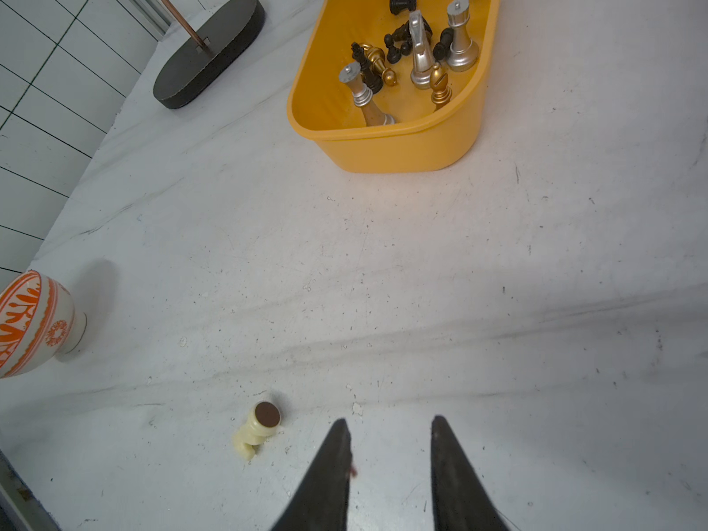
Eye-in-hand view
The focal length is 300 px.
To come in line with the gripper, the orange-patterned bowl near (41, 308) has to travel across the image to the right.
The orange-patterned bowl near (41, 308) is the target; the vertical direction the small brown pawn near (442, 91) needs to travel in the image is down.
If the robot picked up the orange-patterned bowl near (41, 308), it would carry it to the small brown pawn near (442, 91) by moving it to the right in the frame.
